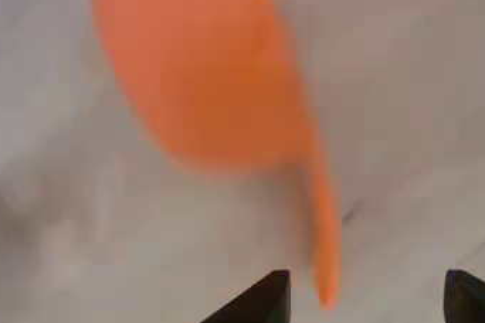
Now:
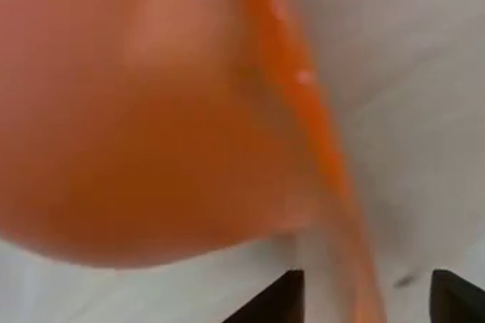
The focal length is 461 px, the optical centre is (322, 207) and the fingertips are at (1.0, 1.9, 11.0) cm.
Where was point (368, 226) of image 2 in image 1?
[328, 177]
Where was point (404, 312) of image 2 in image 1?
[351, 238]
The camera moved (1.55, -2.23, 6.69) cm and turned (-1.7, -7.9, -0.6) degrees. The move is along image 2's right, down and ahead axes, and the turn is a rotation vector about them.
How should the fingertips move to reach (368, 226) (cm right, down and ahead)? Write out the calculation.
Match in image 1: (328, 177)
Lens distortion: small
Corrected for the turn = (328, 177) rotated by (1.7, 7.9, 0.6) degrees = (393, 163)
Parallax in y = 163 - 226 = -63 px
Pixels from centre = 163 - 207 = -44 px
Depth = (focal length × move down - pixels from centre × move ahead) / parallax = (461 × (-2.23) - (-44) × 6.69) / (-63) = (-1028.03 - (-294.36)) / (-63) = -733.67 / (-63) = 11.6 cm
Right of the camera = (x - centre x) × depth / focal length = (368 - 322) × 11.6 / 461 = 1.2 cm
Down from the camera = (y - centre y) × depth / focal length = (226 - 207) × 11.6 / 461 = 0.5 cm
From the fingertips = (right, down, depth) - fingertips = (1.2, 0.5, 11.6) - (1.0, 1.9, 11.0) = (0.2, -1.4, 0.6) cm
Between the fingers? maybe
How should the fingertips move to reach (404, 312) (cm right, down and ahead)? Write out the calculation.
Match in image 1: (351, 238)
Lens distortion: small
Corrected for the turn = (351, 238) rotated by (1.7, 7.9, 0.6) degrees = (415, 225)
Parallax in y = 225 - 312 = -87 px
Pixels from centre = 225 - 207 = 18 px
Depth = (focal length × move down - pixels from centre × move ahead) / parallax = (461 × (-2.23) - 18 × 6.69) / (-87) = (-1028.03 - 120.42) / (-87) = -1148.45 / (-87) = 13.2 cm
Right of the camera = (x - centre x) × depth / focal length = (404 - 322) × 13.2 / 461 = 2.3 cm
Down from the camera = (y - centre y) × depth / focal length = (312 - 207) × 13.2 / 461 = 3.0 cm
From the fingertips = (right, down, depth) - fingertips = (2.3, 3.0, 13.2) - (1.0, 1.9, 11.0) = (1.3, 1.1, 2.2) cm
Between the fingers? no
